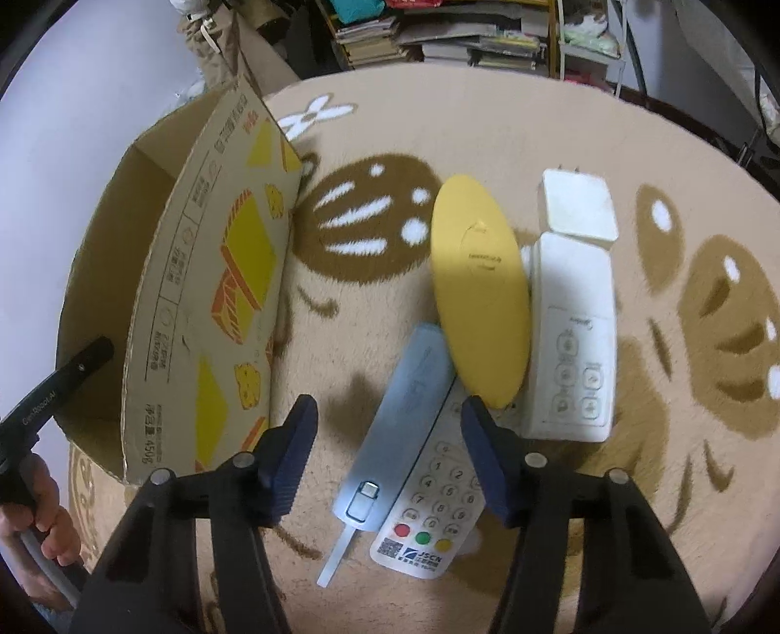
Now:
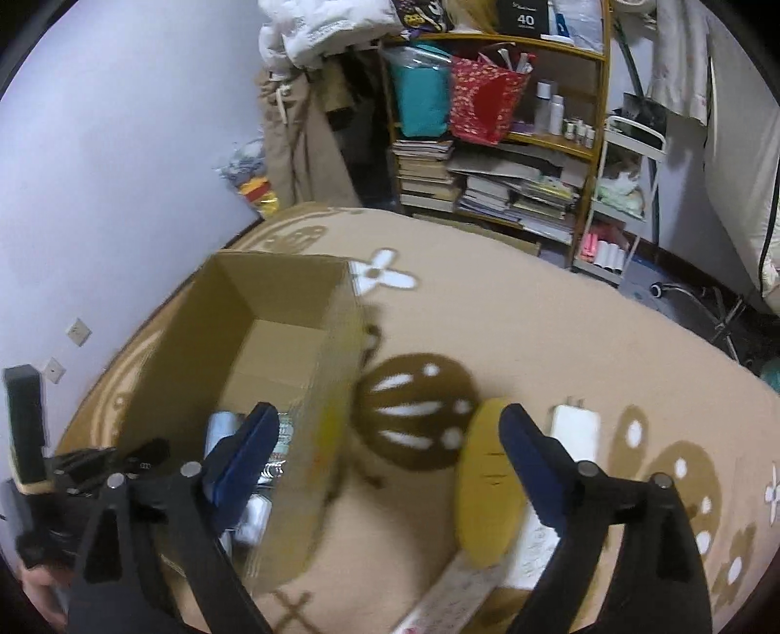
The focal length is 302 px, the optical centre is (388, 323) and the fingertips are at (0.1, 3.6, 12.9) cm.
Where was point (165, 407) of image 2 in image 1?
[105, 304]
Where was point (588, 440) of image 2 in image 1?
[599, 210]
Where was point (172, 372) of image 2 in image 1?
[107, 266]
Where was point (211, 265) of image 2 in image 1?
[133, 153]
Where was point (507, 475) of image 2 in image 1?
[492, 258]
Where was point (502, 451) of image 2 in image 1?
[484, 227]
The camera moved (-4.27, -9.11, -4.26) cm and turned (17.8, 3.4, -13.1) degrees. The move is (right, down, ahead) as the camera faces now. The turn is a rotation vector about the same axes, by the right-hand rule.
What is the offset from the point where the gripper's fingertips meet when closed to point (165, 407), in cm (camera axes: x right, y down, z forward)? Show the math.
Match in image 1: (105, 304)
Lens distortion: too large to triangulate
Depth ≈ 19.4 cm
Right of the camera ≈ -18.6 cm
Down from the camera ≈ 7.0 cm
From the fingertips = (right, down, depth) - fingertips = (-18.6, 7.0, 19.4) - (0.1, 3.6, 12.9) = (-18.7, 3.4, 6.5) cm
Between the fingers? no
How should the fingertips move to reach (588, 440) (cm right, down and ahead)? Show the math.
Match in image 1: (599, 210)
Lens distortion: too large to triangulate
Depth ≈ 19.6 cm
Right of the camera ≈ 16.6 cm
Down from the camera ≈ 9.6 cm
From the fingertips = (right, down, depth) - fingertips = (16.6, 9.6, 19.6) - (0.1, 3.6, 12.9) = (16.5, 6.0, 6.7) cm
Between the fingers? no
